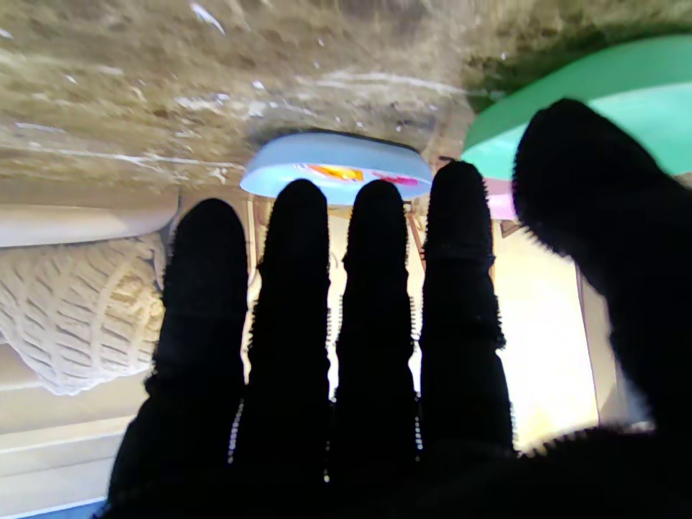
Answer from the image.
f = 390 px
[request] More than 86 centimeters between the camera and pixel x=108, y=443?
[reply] No
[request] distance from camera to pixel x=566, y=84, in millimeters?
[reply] 139 millimeters
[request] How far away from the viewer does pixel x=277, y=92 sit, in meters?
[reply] 0.181 meters
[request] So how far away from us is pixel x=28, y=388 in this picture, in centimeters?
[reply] 40.2 centimeters
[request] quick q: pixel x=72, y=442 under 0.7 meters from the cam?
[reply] Yes
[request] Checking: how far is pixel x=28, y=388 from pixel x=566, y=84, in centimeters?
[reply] 52.0 centimeters
